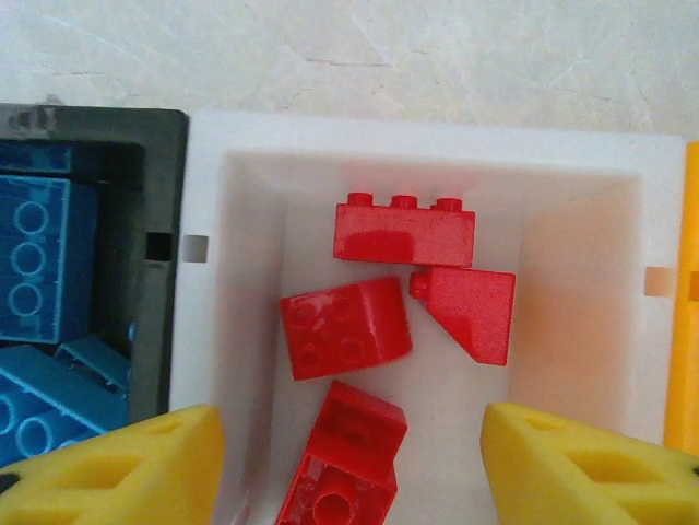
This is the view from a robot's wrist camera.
Operator: Is the claim 'the white bin @ 579,210 is not on the left side of the photo' correct? Return JSON.
Robot: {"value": "yes"}
Operator: Looking at a transparency of this image from its reverse side, is the small red lego @ 470,301 to the right or left? Return JSON.
Robot: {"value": "left"}
